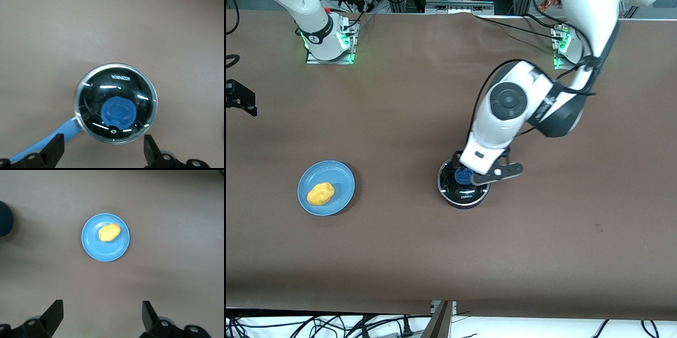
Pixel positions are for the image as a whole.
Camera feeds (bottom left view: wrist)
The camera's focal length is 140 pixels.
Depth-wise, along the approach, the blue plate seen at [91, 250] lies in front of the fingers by 42 centimetres.
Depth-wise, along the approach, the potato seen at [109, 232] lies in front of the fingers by 37 centimetres.
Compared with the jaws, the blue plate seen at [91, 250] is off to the left.
